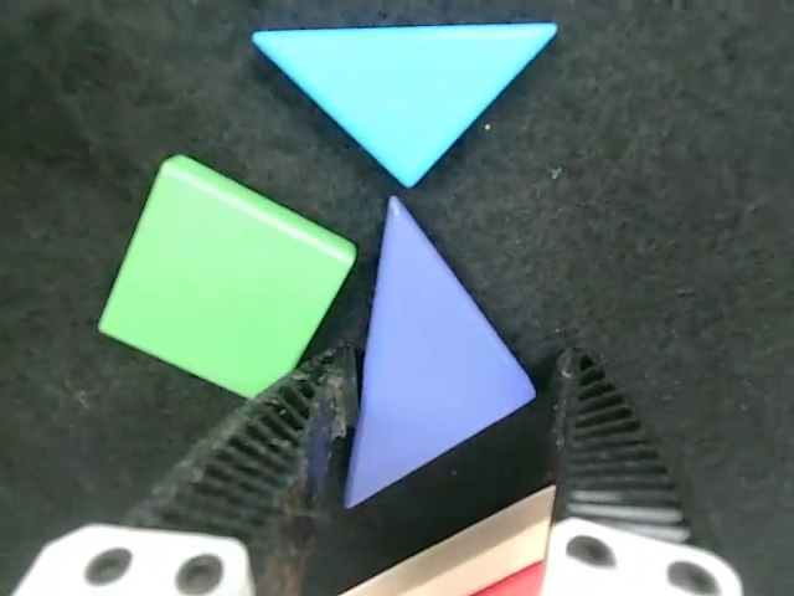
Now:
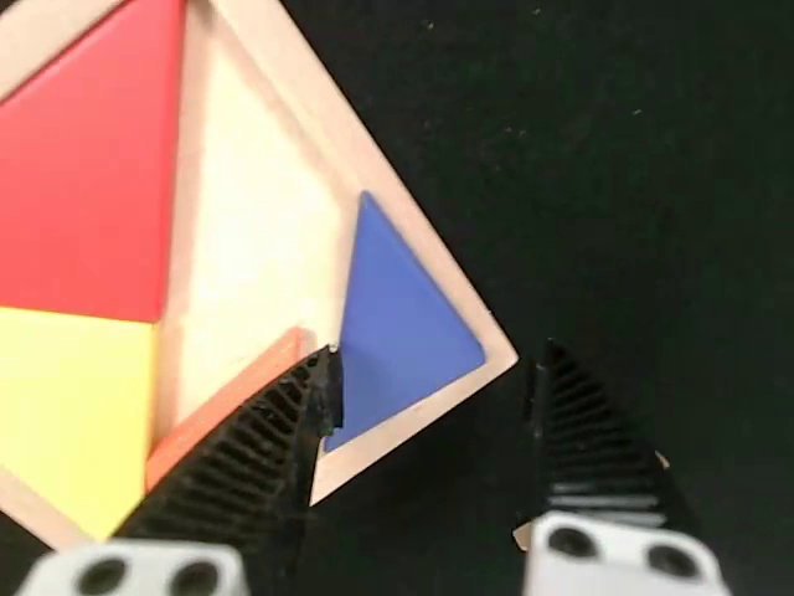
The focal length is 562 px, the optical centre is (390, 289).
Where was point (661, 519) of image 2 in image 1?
on the gripper
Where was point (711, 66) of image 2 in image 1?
out of view
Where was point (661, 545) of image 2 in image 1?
on the gripper
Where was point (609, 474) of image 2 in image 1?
on the gripper
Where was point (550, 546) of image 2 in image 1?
on the gripper
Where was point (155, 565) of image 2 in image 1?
on the gripper
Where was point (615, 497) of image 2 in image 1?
on the gripper
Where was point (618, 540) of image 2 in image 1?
on the gripper
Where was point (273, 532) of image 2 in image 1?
on the gripper
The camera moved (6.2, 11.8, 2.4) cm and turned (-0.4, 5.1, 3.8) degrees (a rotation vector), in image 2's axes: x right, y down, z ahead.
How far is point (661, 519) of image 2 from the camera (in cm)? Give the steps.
Match in image 1: it moves with the camera, so can't triangulate
Depth ≈ 8.1 cm
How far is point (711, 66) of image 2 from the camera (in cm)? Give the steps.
Match in image 1: out of view, so can't triangulate
Depth ≈ 13.8 cm
